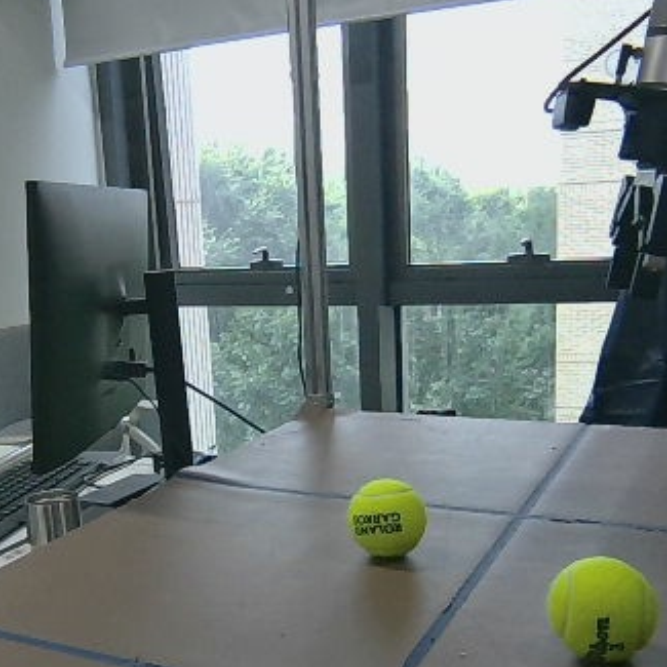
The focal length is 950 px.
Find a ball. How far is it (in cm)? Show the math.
Location: (602, 598)
Edge pixels: (566, 644), (639, 572)
Size in pixels = sqrt((639 - 566)**2 + (644 - 572)**2) = 103 px
Real size ~ 6.6 cm
Distance = focal length * real size / size in pixels = 950 * 6.6 / 103 = 60.9 cm
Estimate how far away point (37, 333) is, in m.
1.017
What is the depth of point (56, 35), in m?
2.808
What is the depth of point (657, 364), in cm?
219.8
